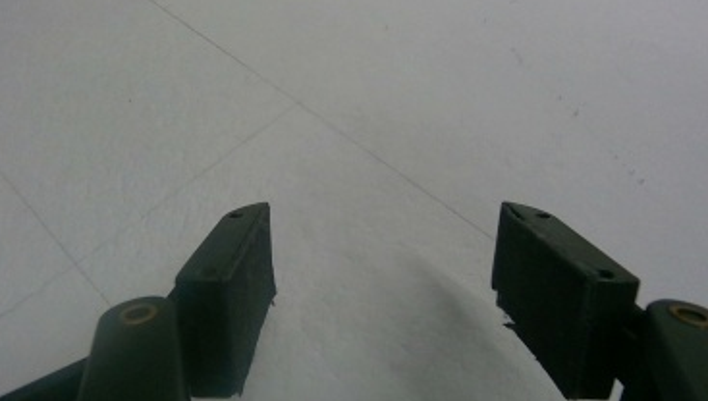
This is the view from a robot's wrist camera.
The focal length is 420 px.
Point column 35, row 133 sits six inches from the camera.
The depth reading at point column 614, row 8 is eight inches.
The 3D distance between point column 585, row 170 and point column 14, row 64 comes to nine inches.
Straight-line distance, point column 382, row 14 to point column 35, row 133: six inches.
